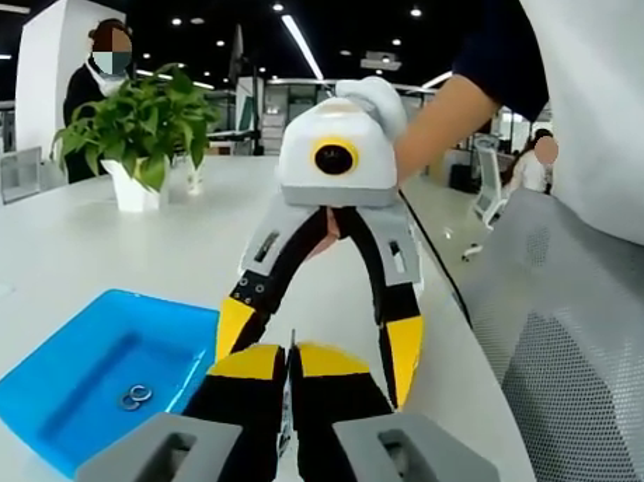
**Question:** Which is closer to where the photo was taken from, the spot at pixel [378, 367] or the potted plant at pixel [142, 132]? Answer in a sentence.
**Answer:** Of the spot at pixel [378, 367] and the potted plant at pixel [142, 132], the lower depth value goes to the spot at pixel [378, 367].

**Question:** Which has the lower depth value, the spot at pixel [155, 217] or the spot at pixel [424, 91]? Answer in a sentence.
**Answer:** Between the spot at pixel [424, 91] and the spot at pixel [155, 217], the nearer to the camera turns out to be the spot at pixel [155, 217].

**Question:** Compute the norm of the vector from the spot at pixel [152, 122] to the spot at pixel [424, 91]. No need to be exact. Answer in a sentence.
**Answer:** The spot at pixel [152, 122] and the spot at pixel [424, 91] sit about 571 centimetres from each other.

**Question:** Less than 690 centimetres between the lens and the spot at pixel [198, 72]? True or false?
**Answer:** True.

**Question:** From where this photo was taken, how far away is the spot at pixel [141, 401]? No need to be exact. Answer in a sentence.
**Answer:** The spot at pixel [141, 401] sits 17 centimetres from the camera.

